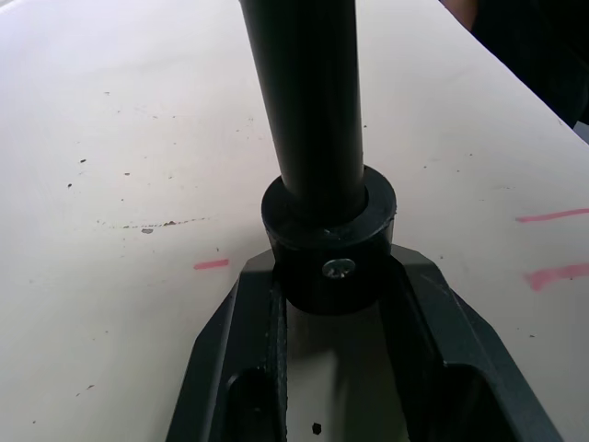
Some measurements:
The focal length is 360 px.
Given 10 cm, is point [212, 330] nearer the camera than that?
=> Yes.
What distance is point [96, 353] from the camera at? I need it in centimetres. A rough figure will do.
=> Roughly 10 cm.
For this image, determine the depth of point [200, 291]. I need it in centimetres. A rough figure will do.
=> Roughly 11 cm.
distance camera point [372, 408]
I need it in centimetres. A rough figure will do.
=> Roughly 8 cm.
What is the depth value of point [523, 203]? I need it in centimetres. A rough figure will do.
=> Roughly 12 cm.
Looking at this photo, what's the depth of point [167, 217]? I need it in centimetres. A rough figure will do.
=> Roughly 13 cm.
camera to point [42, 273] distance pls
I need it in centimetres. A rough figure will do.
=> Roughly 12 cm.
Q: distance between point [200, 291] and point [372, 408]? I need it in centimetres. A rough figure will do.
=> Roughly 6 cm.
